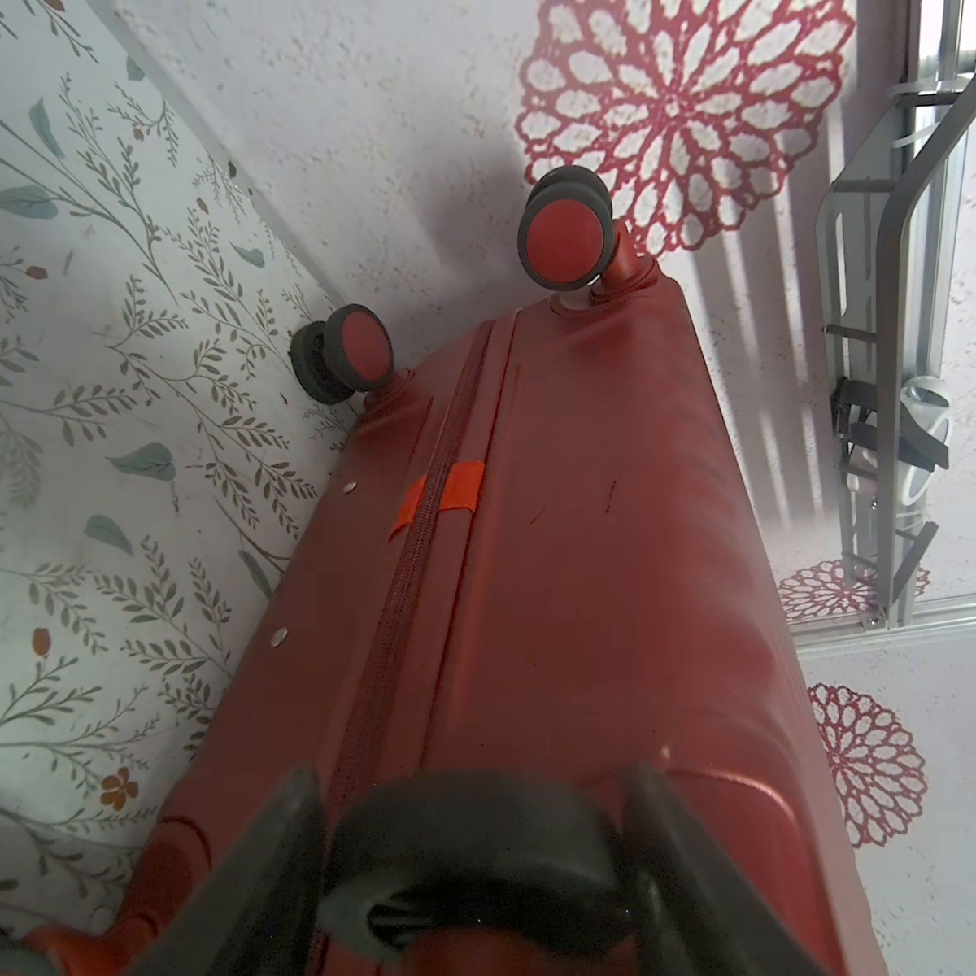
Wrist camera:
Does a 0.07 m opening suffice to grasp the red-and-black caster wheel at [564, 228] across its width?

Yes.

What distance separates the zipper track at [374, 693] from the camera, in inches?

Close to 7.5 in.

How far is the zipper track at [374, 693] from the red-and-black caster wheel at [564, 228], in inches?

Close to 10.0 in.

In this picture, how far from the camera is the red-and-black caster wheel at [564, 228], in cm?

The camera is 31.4 cm from the red-and-black caster wheel at [564, 228].

